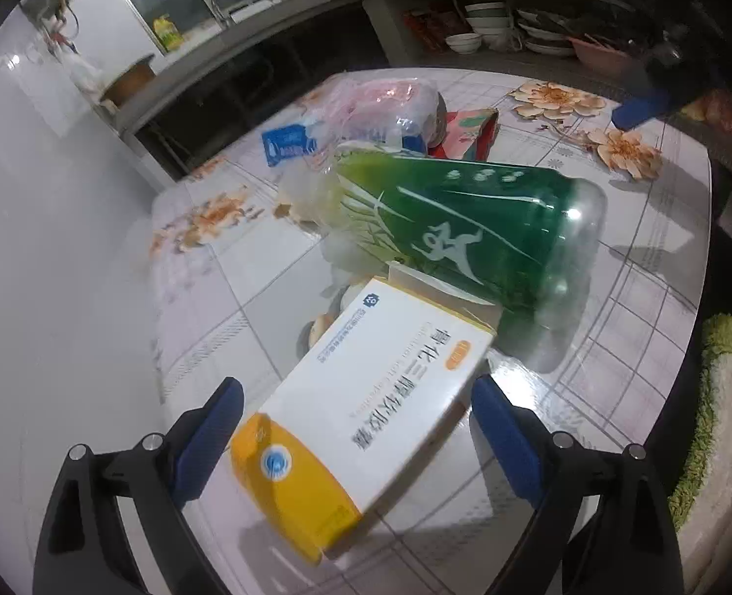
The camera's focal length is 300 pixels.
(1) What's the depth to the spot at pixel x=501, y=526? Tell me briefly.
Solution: Estimated at 9.3 cm.
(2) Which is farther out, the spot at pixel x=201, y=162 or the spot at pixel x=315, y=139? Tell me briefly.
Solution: The spot at pixel x=201, y=162, it's more distant.
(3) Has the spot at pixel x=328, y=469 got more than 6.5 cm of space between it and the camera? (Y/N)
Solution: Y
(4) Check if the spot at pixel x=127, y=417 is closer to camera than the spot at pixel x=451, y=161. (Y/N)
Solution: N
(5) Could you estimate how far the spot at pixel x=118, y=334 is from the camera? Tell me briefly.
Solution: Estimated at 22.3 cm.
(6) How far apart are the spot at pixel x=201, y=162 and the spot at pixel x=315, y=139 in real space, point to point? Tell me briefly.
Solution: Estimated: 141.2 cm.
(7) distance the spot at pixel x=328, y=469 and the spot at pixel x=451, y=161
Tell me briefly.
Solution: Around 14.8 cm, point to point.
